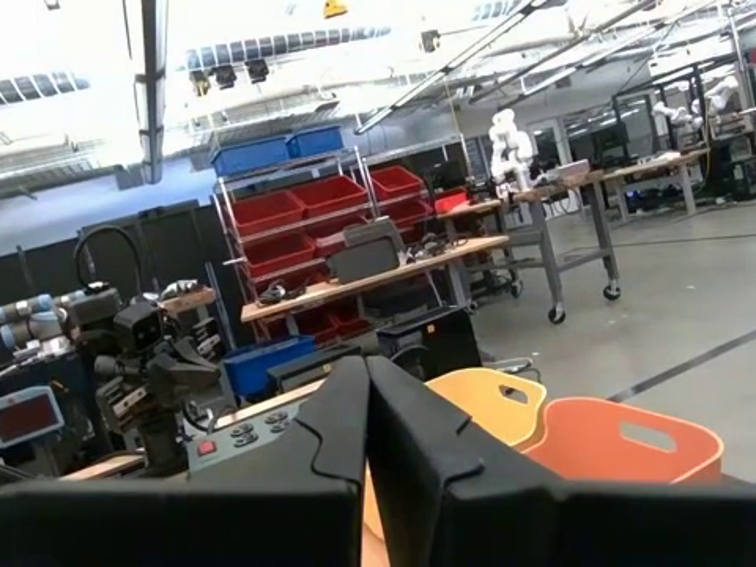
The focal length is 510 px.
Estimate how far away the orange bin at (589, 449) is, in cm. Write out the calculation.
True size ≈ 13.1 cm
Edges: (543, 437), (722, 443)
Size in the image = √((722 − 543)² + (443 − 437)²) = 179 px
Depth = focal length × true size ÷ size in the image = 510 × 13.1 ÷ 179 = 37.3 cm
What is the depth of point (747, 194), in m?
4.78
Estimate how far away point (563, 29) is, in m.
4.64
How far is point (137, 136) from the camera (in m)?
4.37
